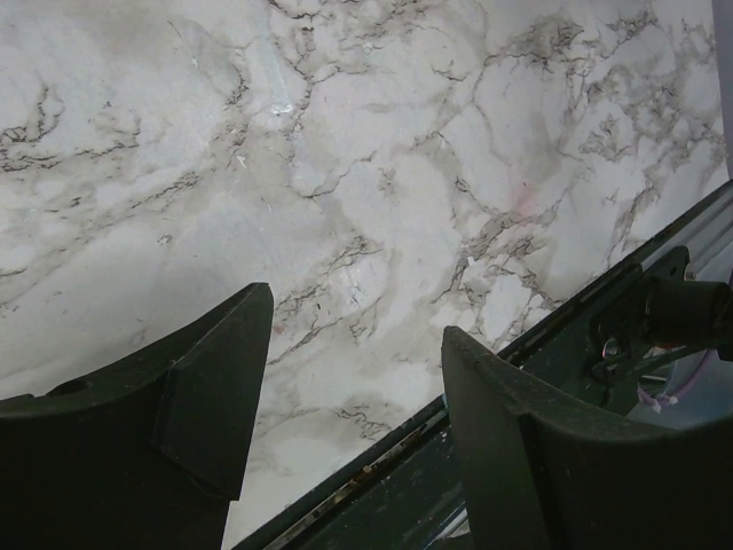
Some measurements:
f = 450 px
is the camera less than 10 cm away from the surface at column 178, row 465
yes

Distance from camera to the surface at column 596, row 173: does it exceed 60 cm?
no

Is the surface at column 129, row 376 out past 10 cm from the camera?
no

How far is the surface at column 172, row 75 to the surface at column 343, row 378? No need to be exact.
17 cm

Estimate how far from the lens the surface at column 18, row 328 is. No need to be exact.
17 cm

please estimate depth for the surface at column 654, row 390
No need to be exact.
47 cm

What is the distance between the camera and the surface at column 172, row 75? No need to be exact.
19 cm

